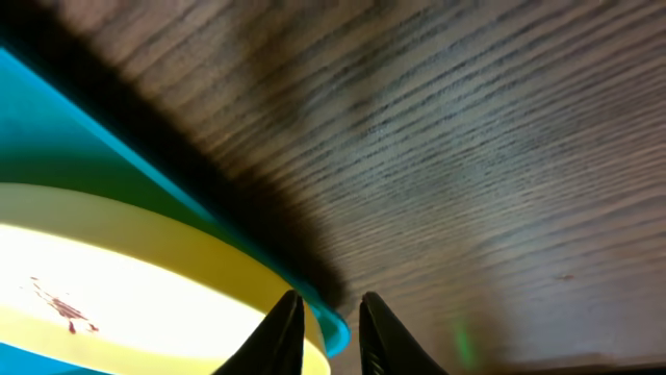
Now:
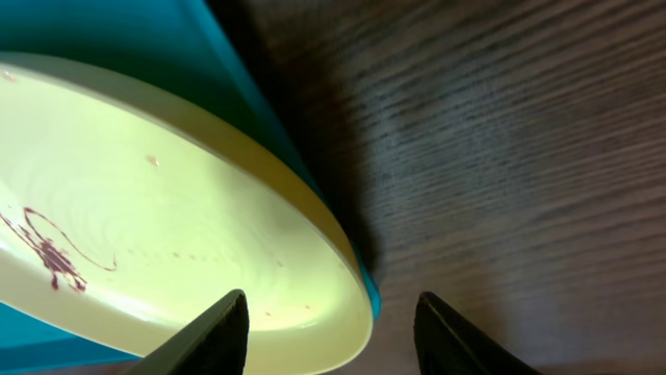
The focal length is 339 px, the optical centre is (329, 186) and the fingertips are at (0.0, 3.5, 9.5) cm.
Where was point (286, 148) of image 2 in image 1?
[220, 225]
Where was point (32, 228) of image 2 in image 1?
[41, 290]
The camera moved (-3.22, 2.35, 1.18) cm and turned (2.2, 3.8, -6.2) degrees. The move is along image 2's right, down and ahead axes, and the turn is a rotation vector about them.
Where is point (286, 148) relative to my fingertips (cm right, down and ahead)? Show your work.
Same point in image 1: (220, 225)
Lens distortion: small
With the camera's turn undone = (220, 225) rotated by (-2.2, -3.8, 6.2) degrees = (190, 226)
Disparity in x = 190 - 286 = -96 px
Pixels from centre = 190 - 329 = -139 px
Depth = (focal length * move right - pixels from centre * move ahead) / disparity = (339 * (-3.22) - (-139) * 1.18) / (-96) = (-1091.58 - (-164.02)) / (-96) = -927.56 / (-96) = 9.7 cm
Right of the camera = (x - centre x) * depth / focal length = (286 - 329) * 9.7 / 339 = -1.2 cm
Down from the camera = (y - centre y) * depth / focal length = (148 - 186) * 9.7 / 339 = -1.1 cm
Offset = (right, down, depth) - fingertips = (-1.2, -1.1, 9.7) - (0.0, 3.5, 9.5) = (-1.2, -4.6, 0.2) cm
Between the fingers? no
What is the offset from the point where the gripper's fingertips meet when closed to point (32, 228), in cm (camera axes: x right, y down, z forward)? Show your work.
Same point in image 1: (41, 290)
Lens distortion: small
With the camera's turn undone = (41, 290) rotated by (-2.2, -3.8, 6.2) degrees = (-15, 276)
Disparity in y = 276 - 228 = 48 px
Pixels from centre = 276 - 186 = 90 px
Depth = (focal length * move down - pixels from centre * move ahead) / disparity = (339 * 2.35 - 90 * 1.18) / 48 = (796.65 - 106.2) / 48 = 690.45 / 48 = 14.4 cm
Right of the camera ~ -12.8 cm
Down from the camera ~ 1.8 cm
Offset = (right, down, depth) - fingertips = (-12.8, 1.8, 14.4) - (0.0, 3.5, 9.5) = (-12.8, -1.7, 4.9) cm
Between the fingers? no
